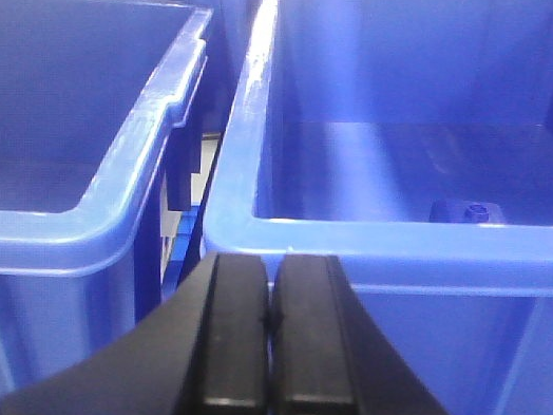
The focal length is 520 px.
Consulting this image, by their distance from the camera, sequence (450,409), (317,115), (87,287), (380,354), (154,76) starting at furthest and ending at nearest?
1. (317,115)
2. (154,76)
3. (450,409)
4. (87,287)
5. (380,354)

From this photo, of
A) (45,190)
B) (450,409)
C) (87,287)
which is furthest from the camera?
(45,190)

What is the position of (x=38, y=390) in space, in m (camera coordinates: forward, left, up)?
(0.063, 0.028, -0.021)

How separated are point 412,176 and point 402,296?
374 mm

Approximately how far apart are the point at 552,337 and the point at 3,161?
0.511m

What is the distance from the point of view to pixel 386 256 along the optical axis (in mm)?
166

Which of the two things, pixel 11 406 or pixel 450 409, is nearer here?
pixel 11 406

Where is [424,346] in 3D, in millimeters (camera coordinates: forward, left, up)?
(194, -52, -49)

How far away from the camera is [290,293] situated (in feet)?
0.327

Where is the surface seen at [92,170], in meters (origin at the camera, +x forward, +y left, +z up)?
(0.520, 0.184, 0.037)

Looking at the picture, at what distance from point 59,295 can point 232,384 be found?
12.8 centimetres

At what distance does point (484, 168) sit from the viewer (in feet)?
1.796

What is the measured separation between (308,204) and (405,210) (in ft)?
0.289

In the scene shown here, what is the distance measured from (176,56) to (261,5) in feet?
0.505

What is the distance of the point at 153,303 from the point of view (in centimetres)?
29.2

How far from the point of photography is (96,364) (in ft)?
0.239

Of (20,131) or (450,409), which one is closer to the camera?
(450,409)

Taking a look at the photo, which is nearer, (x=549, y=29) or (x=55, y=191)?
(x=55, y=191)

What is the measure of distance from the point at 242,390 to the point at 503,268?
0.116 m

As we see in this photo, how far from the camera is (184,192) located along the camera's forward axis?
412mm

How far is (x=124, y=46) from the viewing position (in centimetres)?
46.9

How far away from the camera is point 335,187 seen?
519mm

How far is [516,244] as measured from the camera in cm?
17.1
